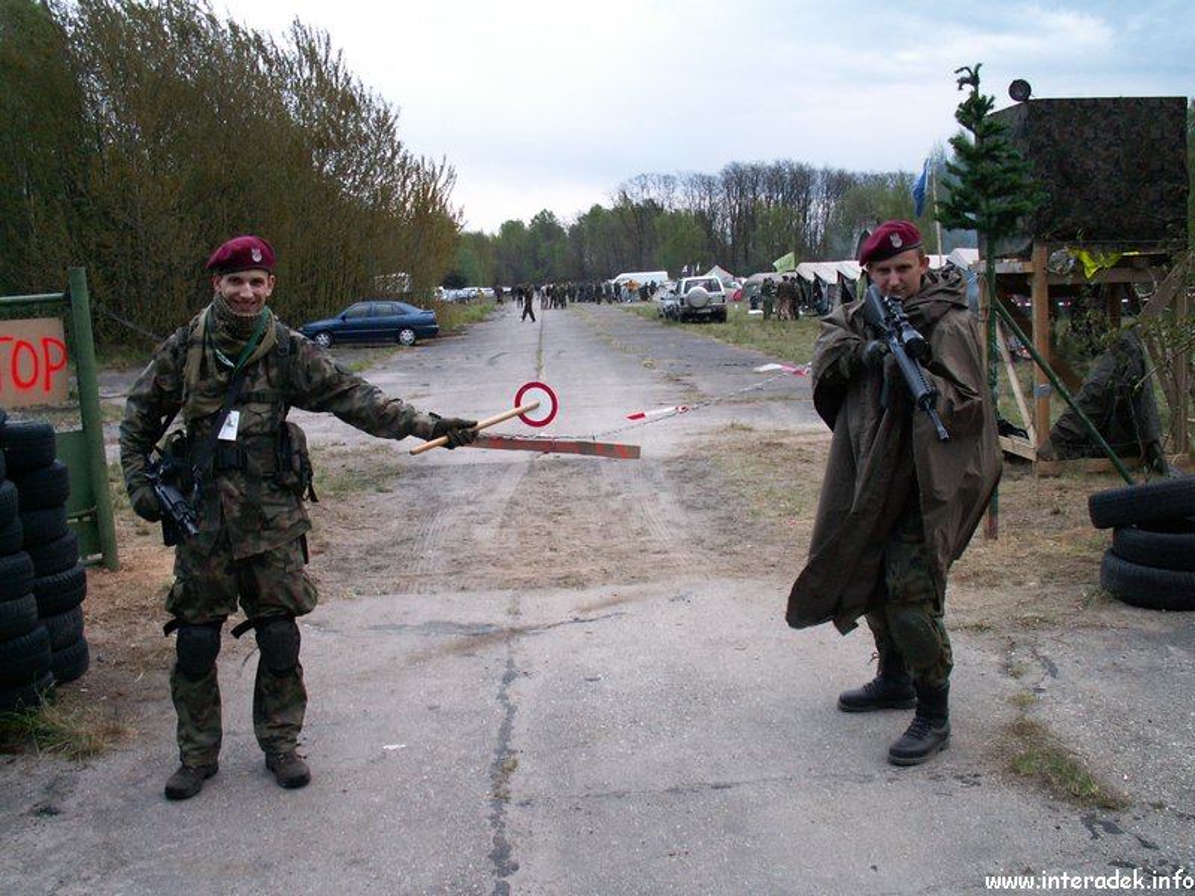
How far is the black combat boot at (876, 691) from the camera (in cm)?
467.6
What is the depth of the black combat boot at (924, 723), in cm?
423.4
